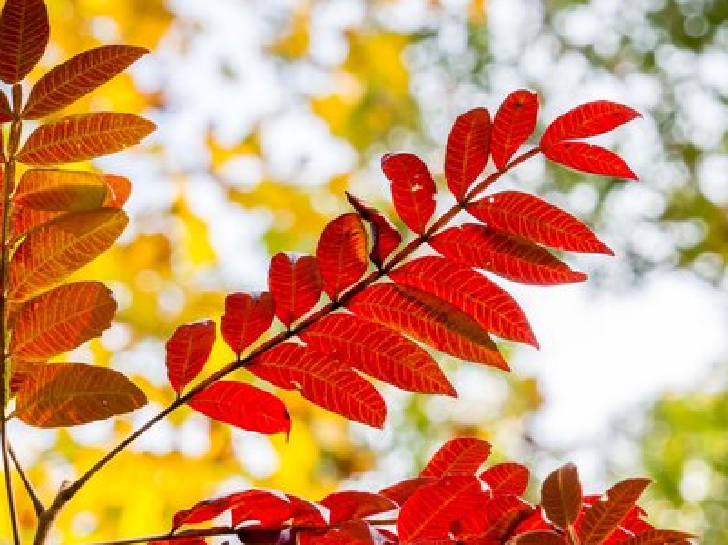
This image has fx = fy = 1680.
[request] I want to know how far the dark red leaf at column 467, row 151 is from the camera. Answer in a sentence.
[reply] In camera coordinates, the dark red leaf at column 467, row 151 has a depth of 62.3 centimetres.
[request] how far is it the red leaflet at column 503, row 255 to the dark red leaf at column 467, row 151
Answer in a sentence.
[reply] From the red leaflet at column 503, row 255 to the dark red leaf at column 467, row 151 it is 4.1 centimetres.
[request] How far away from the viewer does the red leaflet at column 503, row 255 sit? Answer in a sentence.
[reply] From the lens, the red leaflet at column 503, row 255 is about 62.2 centimetres away.
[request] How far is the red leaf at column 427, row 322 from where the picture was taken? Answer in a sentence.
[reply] The camera's distance to the red leaf at column 427, row 322 comes out to 61.8 centimetres.
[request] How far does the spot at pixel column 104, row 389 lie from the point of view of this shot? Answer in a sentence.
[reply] The range from the camera to the spot at pixel column 104, row 389 is 57.2 centimetres.
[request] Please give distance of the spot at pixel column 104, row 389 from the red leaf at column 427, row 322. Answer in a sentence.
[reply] The direct distance between the spot at pixel column 104, row 389 and the red leaf at column 427, row 322 works out to 12.2 centimetres.
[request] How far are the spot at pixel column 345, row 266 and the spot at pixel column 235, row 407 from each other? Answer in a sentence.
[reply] A string stretched from the spot at pixel column 345, row 266 to the spot at pixel column 235, row 407 would measure 6.7 centimetres.
